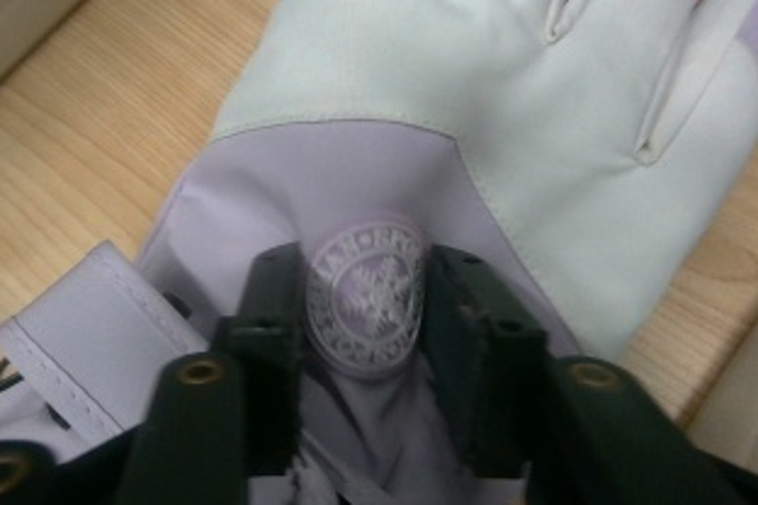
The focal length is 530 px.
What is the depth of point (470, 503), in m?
0.098
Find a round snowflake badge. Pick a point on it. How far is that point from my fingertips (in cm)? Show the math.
Where the fingertips would meet: pixel (354, 297), depth ~ 11.2 cm
Round snowflake badge: pixel (363, 294), depth ~ 9.9 cm
Forward = object depth - fingertip depth = 9.9 - 11.2 = -1.3 cm
Right of the fingertips ~ 0.1 cm
Down from the fingertips ~ -0.1 cm
Total distance = sqrt(forward**2 + right**2 + down**2) = sqrt((-1.3)**2 + 0.1**2 + (-0.1)**2) = 1.3 cm
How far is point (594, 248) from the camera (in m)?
0.119
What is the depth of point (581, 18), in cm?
13.0
